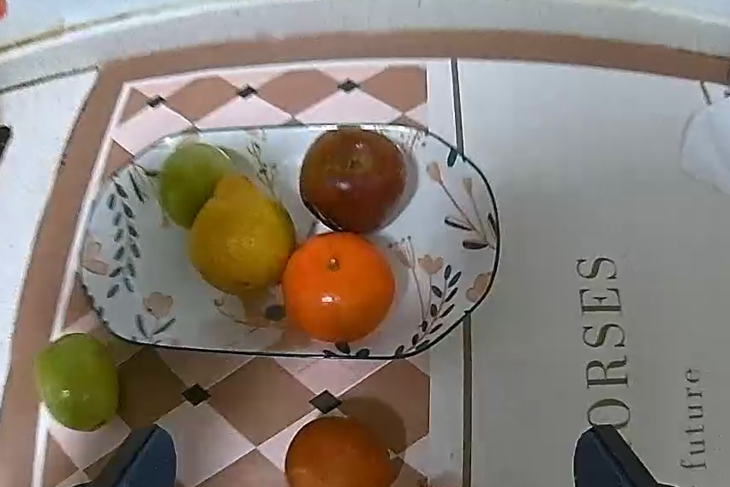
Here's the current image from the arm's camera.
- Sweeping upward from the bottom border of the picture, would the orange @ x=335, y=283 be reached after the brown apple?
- no
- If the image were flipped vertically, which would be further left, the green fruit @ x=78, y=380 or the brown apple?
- the green fruit
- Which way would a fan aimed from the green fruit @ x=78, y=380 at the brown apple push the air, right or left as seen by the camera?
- right
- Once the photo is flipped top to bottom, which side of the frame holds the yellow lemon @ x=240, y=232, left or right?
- left
